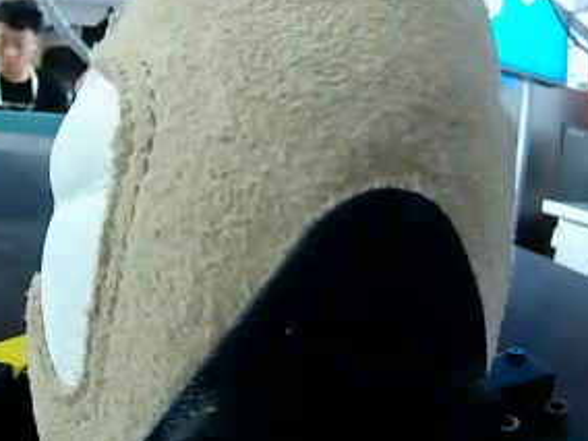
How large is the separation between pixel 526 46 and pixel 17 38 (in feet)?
6.685

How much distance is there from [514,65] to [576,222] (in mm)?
900

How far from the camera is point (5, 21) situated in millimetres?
1143

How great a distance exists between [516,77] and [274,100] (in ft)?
6.762

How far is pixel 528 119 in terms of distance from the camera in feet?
5.992

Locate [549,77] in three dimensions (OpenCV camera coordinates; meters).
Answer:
(1.192, -0.597, 1.682)

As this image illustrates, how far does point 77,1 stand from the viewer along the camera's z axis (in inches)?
196.92

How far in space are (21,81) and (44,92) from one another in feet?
0.355

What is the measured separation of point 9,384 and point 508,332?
23.1 centimetres

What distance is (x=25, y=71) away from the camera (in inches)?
50.33

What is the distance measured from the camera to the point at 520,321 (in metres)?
0.232

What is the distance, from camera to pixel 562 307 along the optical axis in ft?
0.842

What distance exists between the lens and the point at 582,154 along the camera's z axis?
5.943ft

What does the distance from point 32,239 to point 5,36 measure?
136.8 cm

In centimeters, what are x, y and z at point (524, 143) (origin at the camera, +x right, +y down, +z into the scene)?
(110.5, -32.3, 185.3)

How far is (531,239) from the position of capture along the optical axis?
1950 mm

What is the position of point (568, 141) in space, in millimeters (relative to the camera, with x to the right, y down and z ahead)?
(1309, -318, 1755)

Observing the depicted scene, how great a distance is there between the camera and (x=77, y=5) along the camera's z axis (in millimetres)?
5057
